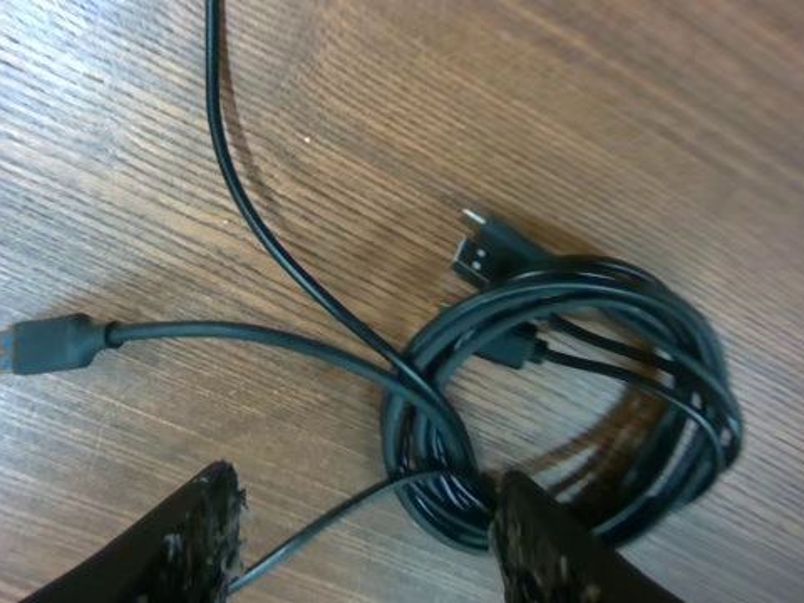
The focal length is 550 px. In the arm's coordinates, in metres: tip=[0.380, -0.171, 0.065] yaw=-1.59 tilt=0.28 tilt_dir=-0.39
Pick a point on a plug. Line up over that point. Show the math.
Plug: at (56, 344)
Where the gripper would land: (348, 377)
Offset right in the picture ≈ -0.074 m
Offset up in the picture ≈ 0.014 m
Picture right, in the arm's axes = (cos(yaw), sin(yaw)) = (cos(-1.59), sin(-1.59)) = (-0.019, -1.000)
Picture up, in the arm's axes = (-sin(yaw), cos(yaw)) = (1.000, -0.019)
Move = offset right × picture right + offset up × picture up = -0.074 × (-0.019, -1.000) + 0.014 × (1.000, -0.019) = (0.015, 0.074) m
New position = tip + move = (0.380, -0.171) + (0.015, 0.074) = (0.395, -0.097) m
Length of the move = √(0.015² + 0.074²) = 0.076 m
Lined up before moving (within 0.02 m)? 0.076 ≥ 0.02, so no
